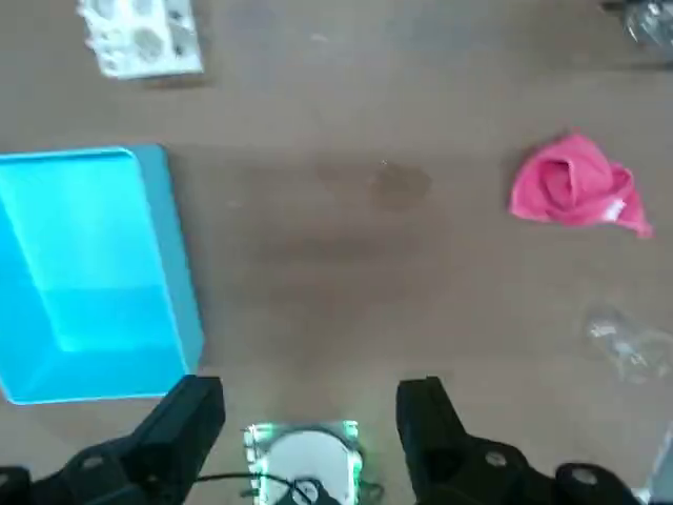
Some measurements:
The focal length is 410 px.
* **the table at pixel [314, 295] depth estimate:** 23.6 inches
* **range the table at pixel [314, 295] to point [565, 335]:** 15.9 inches
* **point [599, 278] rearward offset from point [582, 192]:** 4.0 inches
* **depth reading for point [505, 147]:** 20.6 inches
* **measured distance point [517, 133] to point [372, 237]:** 9.0 inches
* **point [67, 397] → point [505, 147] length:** 26.3 inches
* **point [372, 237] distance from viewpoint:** 22.3 inches
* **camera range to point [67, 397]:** 21.3 inches
